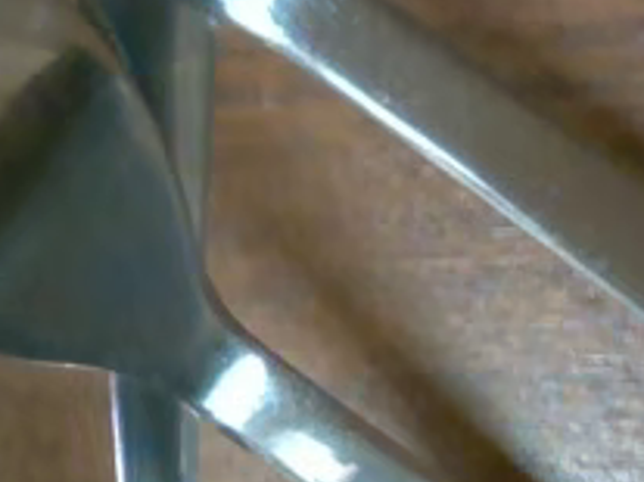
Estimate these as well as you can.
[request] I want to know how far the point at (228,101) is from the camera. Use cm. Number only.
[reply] 13.0
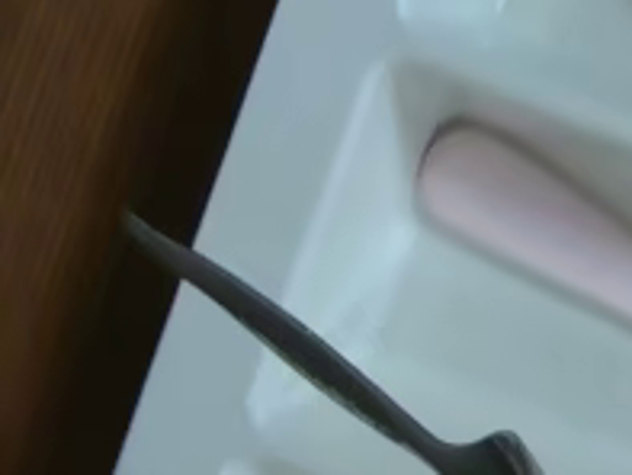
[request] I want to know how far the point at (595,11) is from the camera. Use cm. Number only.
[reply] 22.6
